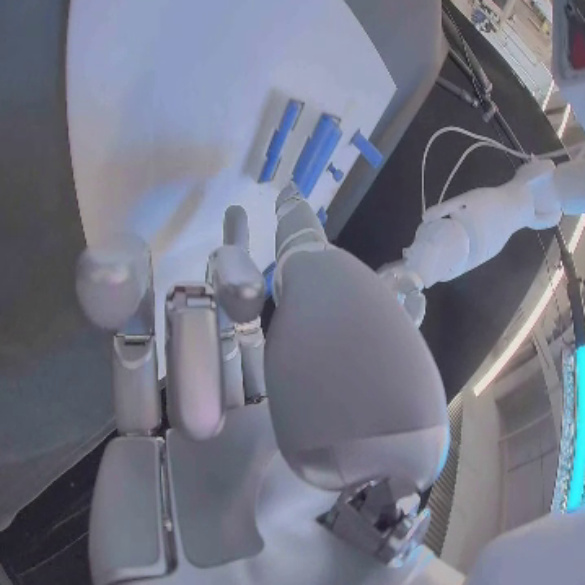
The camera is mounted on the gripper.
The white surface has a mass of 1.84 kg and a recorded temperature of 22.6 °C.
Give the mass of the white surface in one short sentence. The white surface has a mass of 1.84 kg.
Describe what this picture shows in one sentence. A grey robotic hand reaches toward several blue pieces on a white surface, with a white robot arm visible to the right.
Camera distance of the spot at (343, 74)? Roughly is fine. The camera is 147mm from the spot at (343, 74).
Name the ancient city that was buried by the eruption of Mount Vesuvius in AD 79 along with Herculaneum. Pompeii
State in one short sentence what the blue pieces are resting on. The blue pieces are on a white surface.
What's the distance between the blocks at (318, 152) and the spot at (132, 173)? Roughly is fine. About 131mm.
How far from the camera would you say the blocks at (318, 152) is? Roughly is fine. It's roughly 157mm from the lens.
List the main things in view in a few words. Robotic hand, blue pieces, white surface, robot arm, cables
